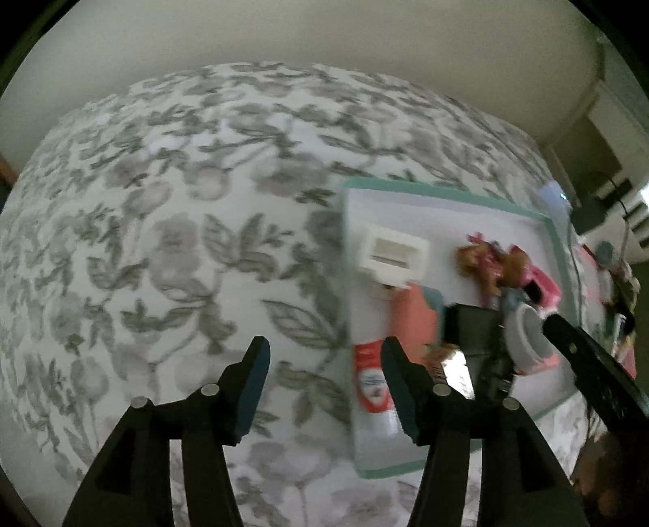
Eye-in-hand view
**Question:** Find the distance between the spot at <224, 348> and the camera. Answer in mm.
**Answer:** 175 mm

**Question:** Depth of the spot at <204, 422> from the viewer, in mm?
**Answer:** 61 mm

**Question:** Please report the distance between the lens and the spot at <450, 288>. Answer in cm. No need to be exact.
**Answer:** 21 cm

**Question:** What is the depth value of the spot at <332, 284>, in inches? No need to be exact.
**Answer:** 8 in

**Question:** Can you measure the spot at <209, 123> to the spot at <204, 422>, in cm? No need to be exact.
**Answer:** 32 cm

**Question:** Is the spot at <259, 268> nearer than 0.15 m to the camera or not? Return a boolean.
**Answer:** false

